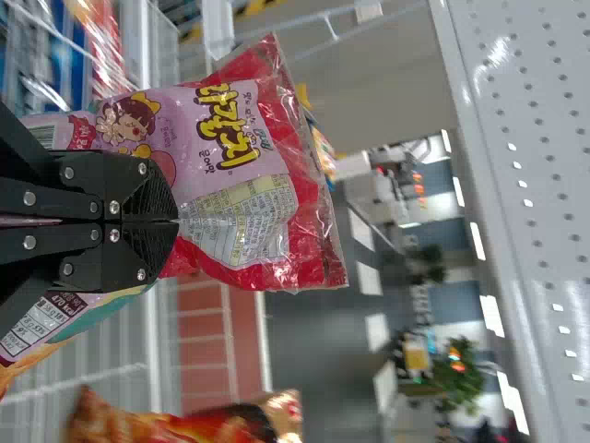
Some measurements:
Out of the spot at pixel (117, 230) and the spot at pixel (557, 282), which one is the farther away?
The spot at pixel (557, 282) is more distant.
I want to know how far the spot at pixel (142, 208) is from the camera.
14.8 cm or so.
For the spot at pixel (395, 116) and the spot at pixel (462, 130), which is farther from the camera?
The spot at pixel (395, 116), it's more distant.
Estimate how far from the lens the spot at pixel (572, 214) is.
The camera is 26.5 cm from the spot at pixel (572, 214).
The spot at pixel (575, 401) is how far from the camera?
Estimated at 24.3 cm.
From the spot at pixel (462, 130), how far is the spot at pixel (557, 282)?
Roughly 13.7 cm.
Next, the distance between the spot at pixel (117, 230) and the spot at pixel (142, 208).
It's about 1.8 cm.
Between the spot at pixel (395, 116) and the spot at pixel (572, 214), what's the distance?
Roughly 187.2 cm.
